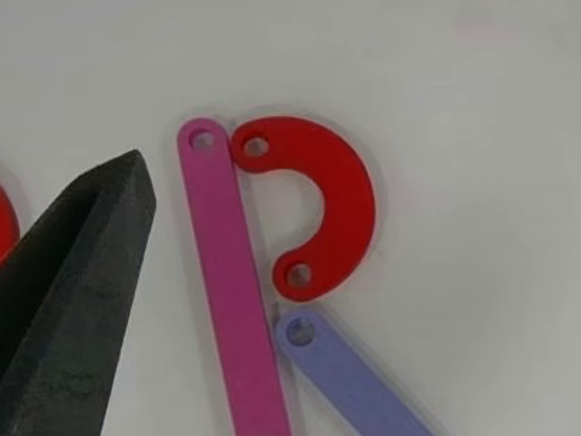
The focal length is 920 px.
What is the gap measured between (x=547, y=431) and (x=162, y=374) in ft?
0.450

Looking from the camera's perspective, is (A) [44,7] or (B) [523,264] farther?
(A) [44,7]

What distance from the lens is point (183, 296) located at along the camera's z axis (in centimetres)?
33.9

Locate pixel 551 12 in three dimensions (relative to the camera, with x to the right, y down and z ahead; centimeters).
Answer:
(10.5, -8.3, 35.6)

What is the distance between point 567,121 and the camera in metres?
0.343

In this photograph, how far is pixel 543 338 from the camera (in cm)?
32.3

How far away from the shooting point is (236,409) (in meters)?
0.321

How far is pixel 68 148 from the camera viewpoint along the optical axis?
0.356 meters

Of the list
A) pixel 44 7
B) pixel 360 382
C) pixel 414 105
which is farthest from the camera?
pixel 44 7

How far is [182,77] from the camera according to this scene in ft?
1.185

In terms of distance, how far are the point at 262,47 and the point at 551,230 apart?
0.132 meters

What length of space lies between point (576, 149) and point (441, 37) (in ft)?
0.227

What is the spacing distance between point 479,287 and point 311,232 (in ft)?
0.213

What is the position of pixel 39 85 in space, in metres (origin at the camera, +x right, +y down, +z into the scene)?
(-0.092, -0.050, 0.365)

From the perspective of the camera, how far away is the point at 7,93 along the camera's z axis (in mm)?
366

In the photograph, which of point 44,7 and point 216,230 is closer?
point 216,230

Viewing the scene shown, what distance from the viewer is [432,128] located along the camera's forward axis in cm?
34.7

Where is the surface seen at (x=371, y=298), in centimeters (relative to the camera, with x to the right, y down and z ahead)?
(3.0, 2.9, 33.3)

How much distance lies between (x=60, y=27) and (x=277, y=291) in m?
0.135

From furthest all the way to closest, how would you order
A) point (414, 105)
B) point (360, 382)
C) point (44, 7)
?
point (44, 7) > point (414, 105) > point (360, 382)

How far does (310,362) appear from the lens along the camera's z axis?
0.323m

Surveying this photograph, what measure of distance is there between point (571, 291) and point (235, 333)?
0.401 feet
